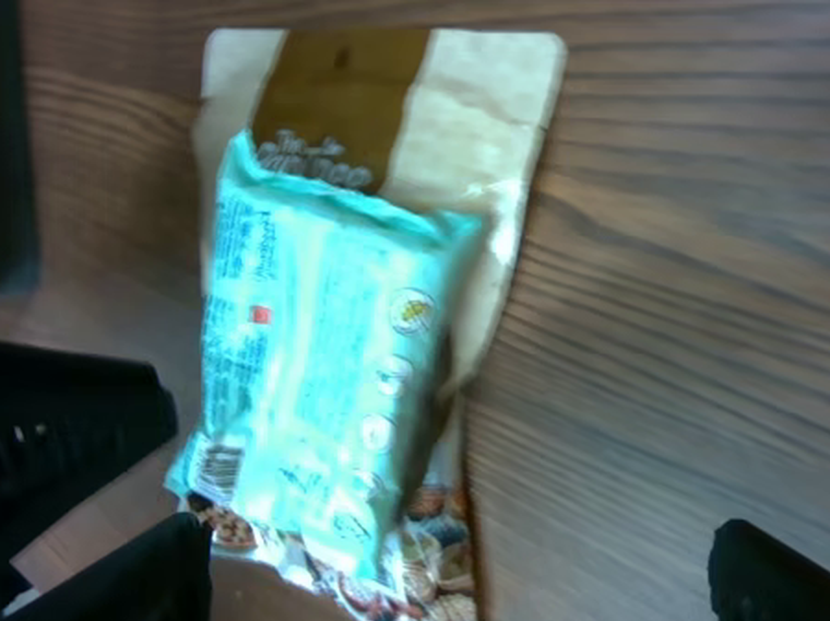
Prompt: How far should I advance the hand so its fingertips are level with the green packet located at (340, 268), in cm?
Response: 8.2cm

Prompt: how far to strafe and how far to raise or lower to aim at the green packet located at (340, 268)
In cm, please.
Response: left by 3.7cm; up by 1.9cm

